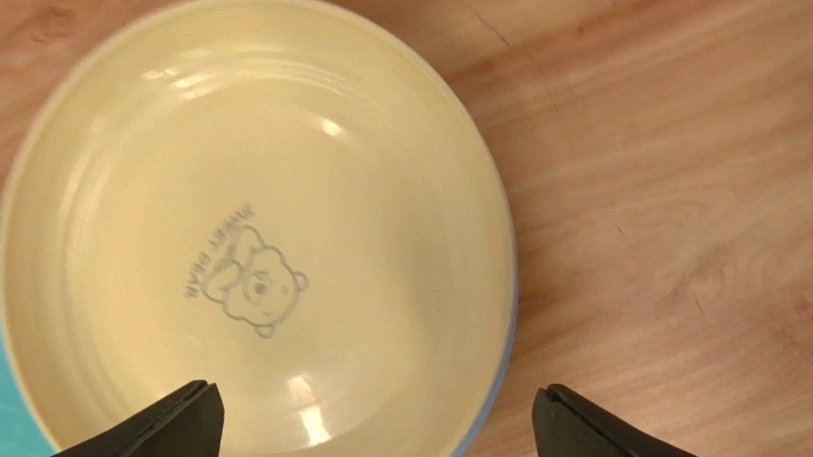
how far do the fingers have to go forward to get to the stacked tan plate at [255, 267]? Around 10.4 cm forward.
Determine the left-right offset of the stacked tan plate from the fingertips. Around 4.9 cm to the left.
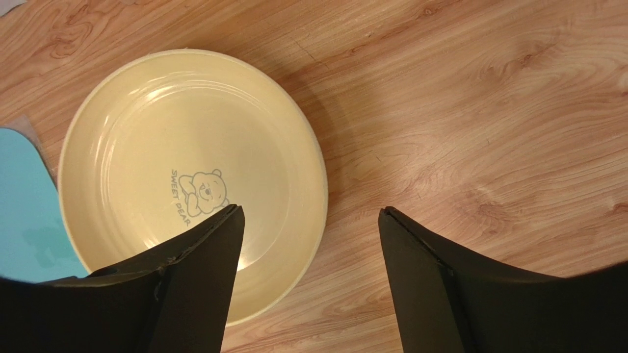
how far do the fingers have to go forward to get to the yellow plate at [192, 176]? Around 7.1 cm forward.
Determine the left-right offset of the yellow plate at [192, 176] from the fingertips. Around 9.0 cm to the left.
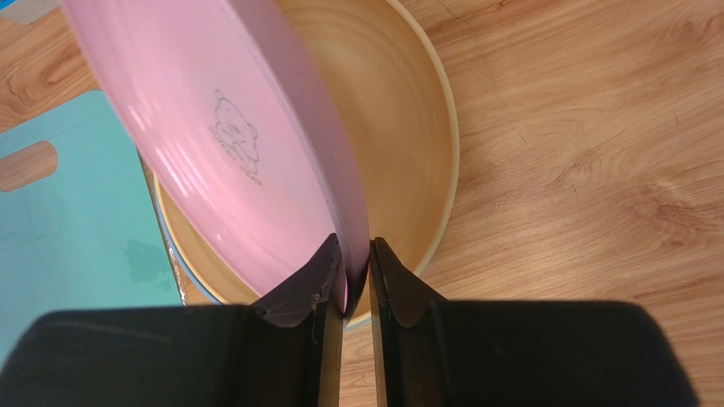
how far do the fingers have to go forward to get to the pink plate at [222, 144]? Around 5.3 cm forward.
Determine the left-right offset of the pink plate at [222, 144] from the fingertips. Around 6.6 cm to the left.
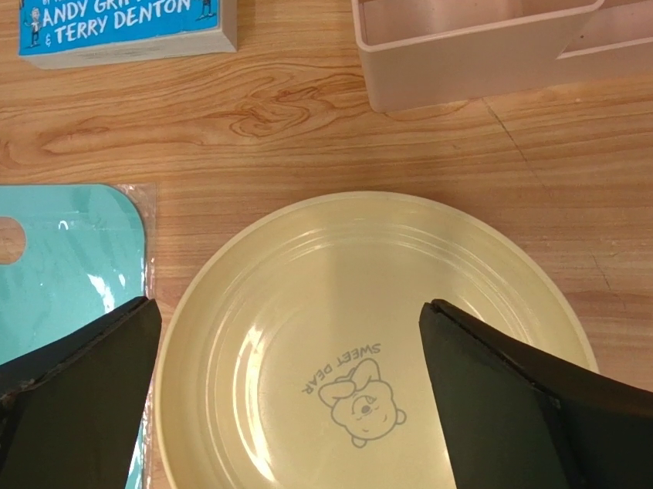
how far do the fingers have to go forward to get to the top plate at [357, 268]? Around 7.6 cm forward.
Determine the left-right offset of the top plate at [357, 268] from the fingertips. Around 3.7 cm to the right.
